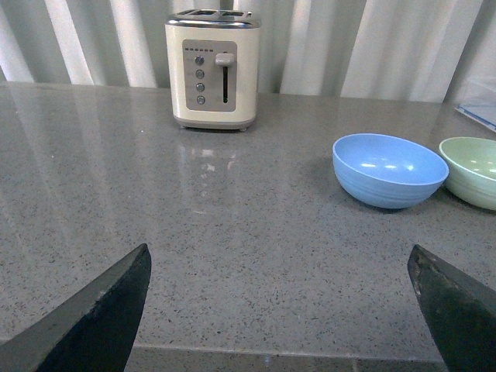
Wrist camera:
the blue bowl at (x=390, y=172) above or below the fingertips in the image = Above.
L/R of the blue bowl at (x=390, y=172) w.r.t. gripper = Right.
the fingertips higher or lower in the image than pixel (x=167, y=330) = Higher.
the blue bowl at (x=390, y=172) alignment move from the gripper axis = 188 mm to the right, 122 mm down.
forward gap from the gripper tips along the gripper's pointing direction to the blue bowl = 304 mm.
